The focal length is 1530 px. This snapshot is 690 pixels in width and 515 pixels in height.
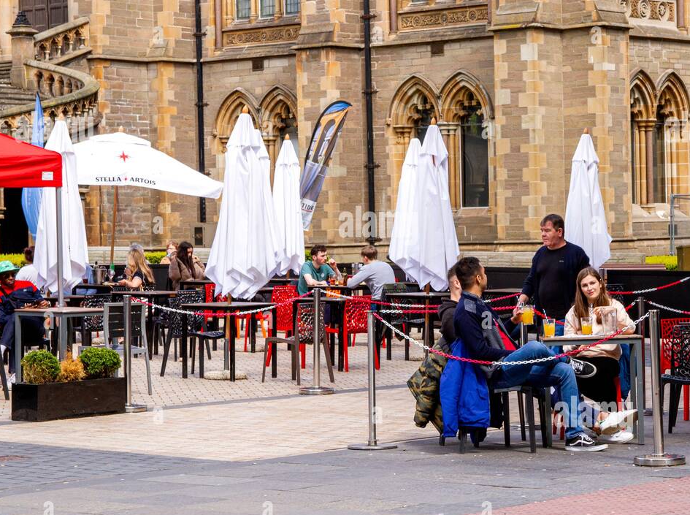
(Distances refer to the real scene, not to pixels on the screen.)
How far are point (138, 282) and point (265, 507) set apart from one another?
488 inches

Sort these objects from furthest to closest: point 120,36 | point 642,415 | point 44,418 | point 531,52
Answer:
point 120,36 → point 531,52 → point 44,418 → point 642,415

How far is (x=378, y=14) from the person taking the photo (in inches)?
1321

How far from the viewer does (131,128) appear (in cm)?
3531

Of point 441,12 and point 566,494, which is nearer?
point 566,494

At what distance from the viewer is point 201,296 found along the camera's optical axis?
2003 cm

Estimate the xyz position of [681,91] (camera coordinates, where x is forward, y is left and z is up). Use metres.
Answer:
(33.01, -7.30, 3.60)

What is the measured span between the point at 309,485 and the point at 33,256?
9878 millimetres

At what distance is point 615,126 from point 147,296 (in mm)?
12986

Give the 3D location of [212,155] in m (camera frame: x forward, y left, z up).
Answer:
(36.52, 3.15, 2.42)

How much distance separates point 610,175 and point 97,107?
1190cm

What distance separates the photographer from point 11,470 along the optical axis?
11.7 meters

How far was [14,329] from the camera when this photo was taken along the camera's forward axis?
57.2 ft

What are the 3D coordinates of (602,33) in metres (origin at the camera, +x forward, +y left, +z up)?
(30.00, -5.06, 4.40)

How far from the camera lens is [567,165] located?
99.4ft

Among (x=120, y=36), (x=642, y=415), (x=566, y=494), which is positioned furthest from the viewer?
(x=120, y=36)

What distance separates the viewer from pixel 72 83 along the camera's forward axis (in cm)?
3455

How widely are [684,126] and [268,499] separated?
24962 mm

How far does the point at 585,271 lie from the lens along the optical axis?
13.0 meters

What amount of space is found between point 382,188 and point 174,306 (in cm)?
1441

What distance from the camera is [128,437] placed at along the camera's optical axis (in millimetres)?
13605

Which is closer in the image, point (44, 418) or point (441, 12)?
point (44, 418)

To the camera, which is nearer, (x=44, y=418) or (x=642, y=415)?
(x=642, y=415)
